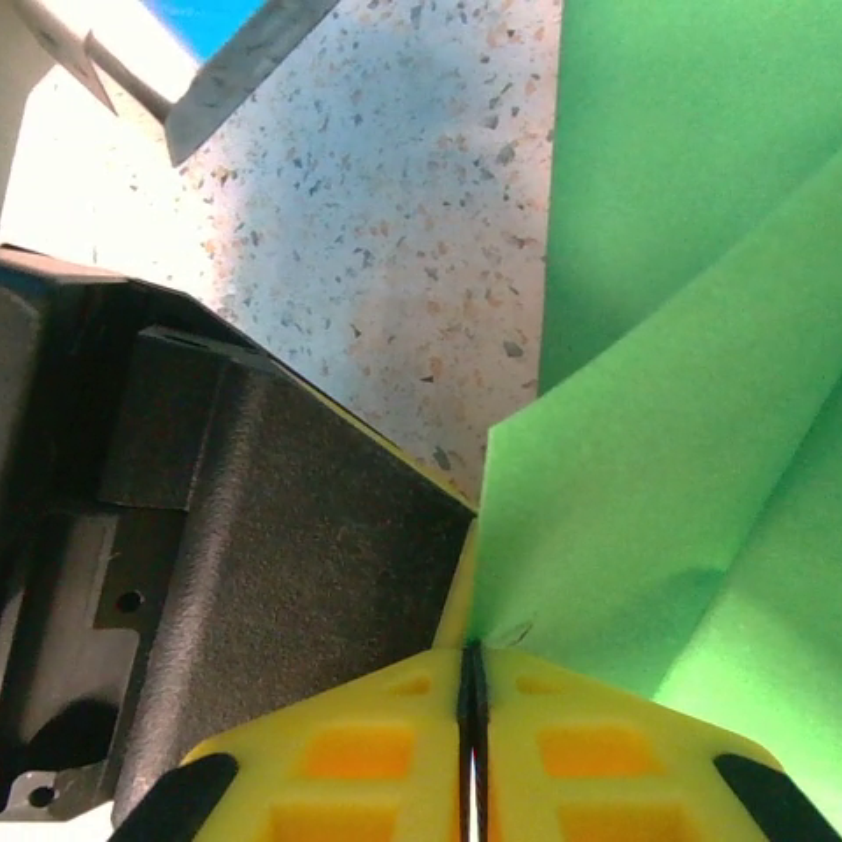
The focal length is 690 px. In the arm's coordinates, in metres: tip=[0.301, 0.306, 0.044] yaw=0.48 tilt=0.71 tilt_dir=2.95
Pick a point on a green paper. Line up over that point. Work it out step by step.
Green paper: pixel (762, 153)
Where the gripper would land: (581, 614)
Gap right in the picture ≈ 0.029 m
Gap up in the picture ≈ 0.074 m
Picture right, in the arm's axes = (cos(yaw), sin(yaw)) = (cos(0.48), sin(0.48)) = (0.887, 0.462)
Picture up, in the arm's axes = (-sin(yaw), cos(yaw)) = (-0.462, 0.887)
Move = gap right × picture right + gap up × picture up = 0.029 × (0.887, 0.462) + 0.074 × (-0.462, 0.887) = (-0.008, 0.079) m
New position = tip + move = (0.301, 0.306) + (-0.008, 0.079) = (0.293, 0.385) m
Length of the move = √((-0.008)² + 0.079²) = 0.079 m
Lined up before the move (within 0.02 m)? 0.079 ≥ 0.02, so no
